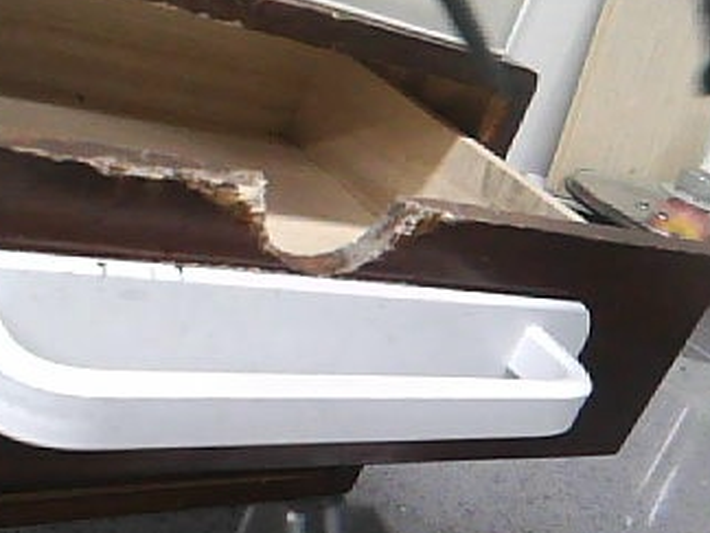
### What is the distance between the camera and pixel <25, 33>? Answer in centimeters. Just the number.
43.1

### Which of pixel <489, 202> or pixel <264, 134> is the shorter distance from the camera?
pixel <489, 202>

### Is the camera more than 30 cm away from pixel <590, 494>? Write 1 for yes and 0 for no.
1

